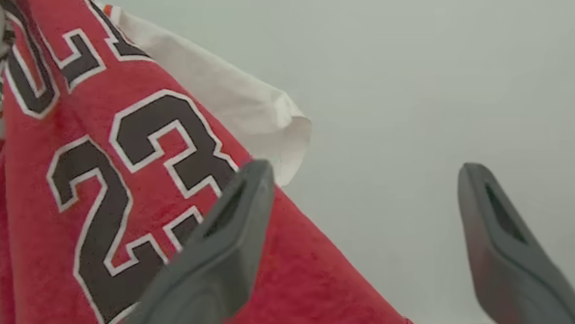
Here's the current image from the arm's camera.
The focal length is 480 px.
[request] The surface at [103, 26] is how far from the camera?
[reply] about 21.7 cm
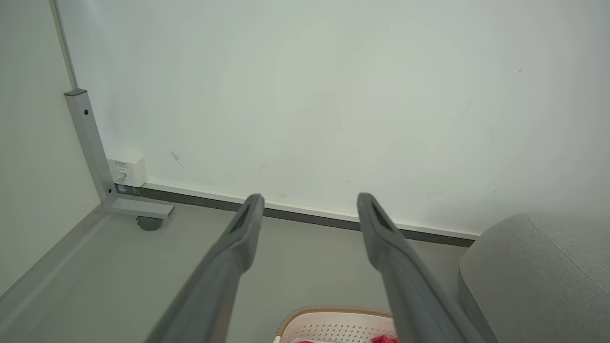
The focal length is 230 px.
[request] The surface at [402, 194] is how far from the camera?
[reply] about 75.4 cm
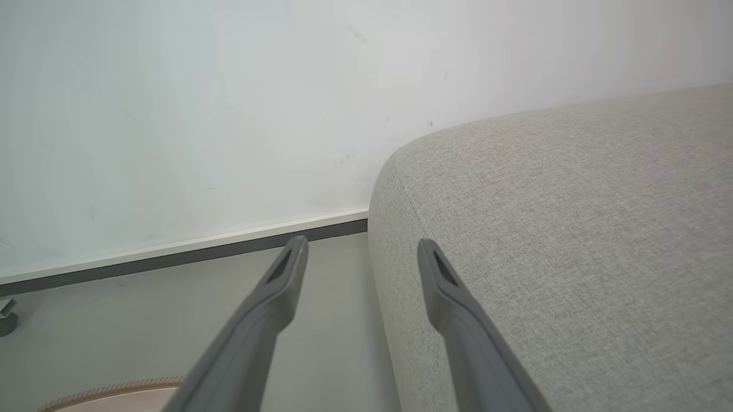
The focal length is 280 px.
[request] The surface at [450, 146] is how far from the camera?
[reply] about 29.3 cm
